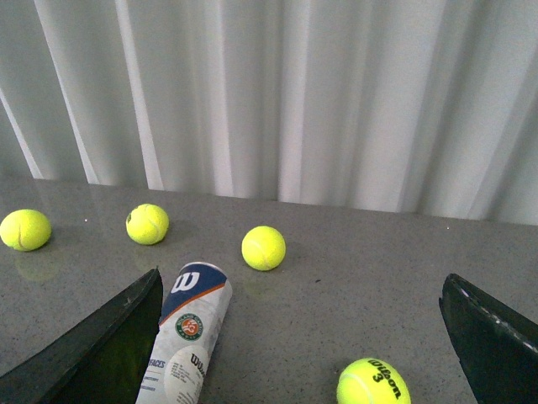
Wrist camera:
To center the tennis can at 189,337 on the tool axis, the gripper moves 88 mm to the left and 212 mm down.
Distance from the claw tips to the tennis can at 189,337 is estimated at 272 mm.
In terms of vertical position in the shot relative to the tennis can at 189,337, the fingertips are further up.
